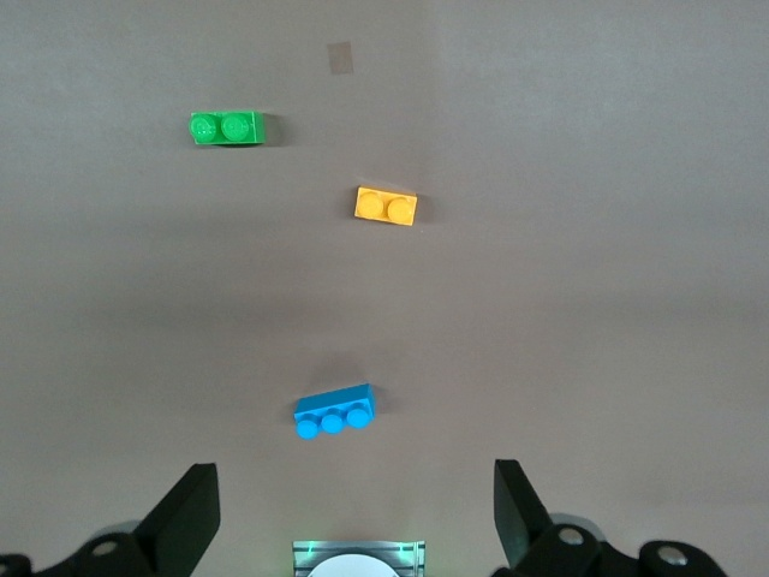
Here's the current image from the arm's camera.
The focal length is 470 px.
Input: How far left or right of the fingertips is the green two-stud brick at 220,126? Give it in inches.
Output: left: 6.1
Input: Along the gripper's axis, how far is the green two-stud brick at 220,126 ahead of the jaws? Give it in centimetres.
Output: 31.1
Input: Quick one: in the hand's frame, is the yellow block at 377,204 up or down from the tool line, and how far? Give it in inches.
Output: up: 5.0
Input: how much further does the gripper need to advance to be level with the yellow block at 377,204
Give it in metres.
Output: 0.334
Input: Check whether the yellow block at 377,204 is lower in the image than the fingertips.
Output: no
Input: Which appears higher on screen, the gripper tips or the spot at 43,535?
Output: the gripper tips
